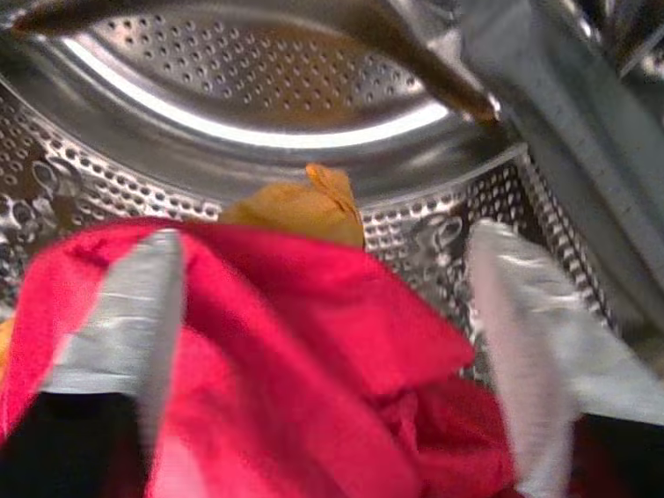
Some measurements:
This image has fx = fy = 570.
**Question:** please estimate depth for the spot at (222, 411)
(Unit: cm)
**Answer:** 17.7 centimeters.

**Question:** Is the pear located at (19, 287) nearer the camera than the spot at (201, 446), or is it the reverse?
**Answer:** Pear not found.

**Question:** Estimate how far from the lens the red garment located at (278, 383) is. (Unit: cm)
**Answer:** 21.5 centimeters.

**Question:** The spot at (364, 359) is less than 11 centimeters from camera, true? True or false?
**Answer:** False.

